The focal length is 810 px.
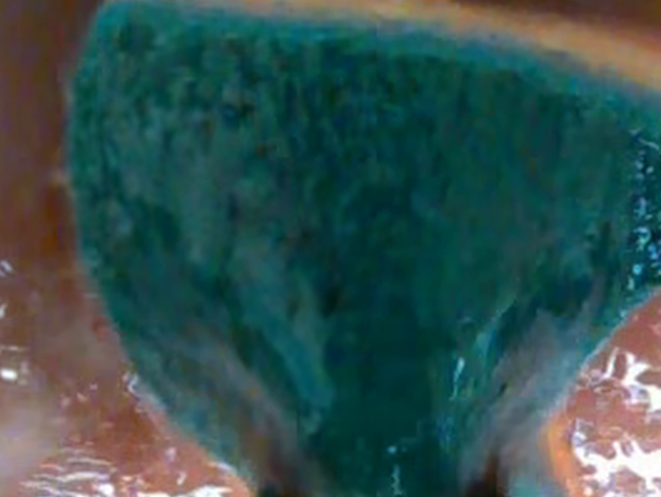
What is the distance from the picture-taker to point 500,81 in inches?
2.98

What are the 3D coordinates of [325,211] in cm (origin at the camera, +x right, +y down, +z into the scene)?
(0.0, -0.4, 7.7)

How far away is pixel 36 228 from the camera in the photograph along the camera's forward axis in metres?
0.091

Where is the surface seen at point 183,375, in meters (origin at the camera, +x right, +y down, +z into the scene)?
(-0.015, 0.013, 0.088)

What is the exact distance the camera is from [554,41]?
0.079m

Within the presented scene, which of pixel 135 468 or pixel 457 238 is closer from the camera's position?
pixel 457 238

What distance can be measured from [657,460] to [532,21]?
2.27 inches

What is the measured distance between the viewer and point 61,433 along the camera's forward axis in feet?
0.325

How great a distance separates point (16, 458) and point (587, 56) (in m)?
0.080

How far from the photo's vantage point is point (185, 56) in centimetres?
7.9

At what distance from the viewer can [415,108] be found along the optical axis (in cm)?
7.5

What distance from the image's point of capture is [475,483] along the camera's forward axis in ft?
0.263

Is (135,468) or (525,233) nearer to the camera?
(525,233)

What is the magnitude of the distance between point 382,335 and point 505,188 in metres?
0.018

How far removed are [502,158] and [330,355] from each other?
0.081ft

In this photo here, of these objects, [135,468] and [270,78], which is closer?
[270,78]

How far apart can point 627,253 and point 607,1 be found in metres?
0.027

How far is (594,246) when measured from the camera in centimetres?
8.0

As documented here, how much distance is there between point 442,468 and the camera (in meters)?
0.078

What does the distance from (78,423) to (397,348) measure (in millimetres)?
44

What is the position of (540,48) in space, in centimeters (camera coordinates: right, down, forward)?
(2.1, -2.0, 7.7)
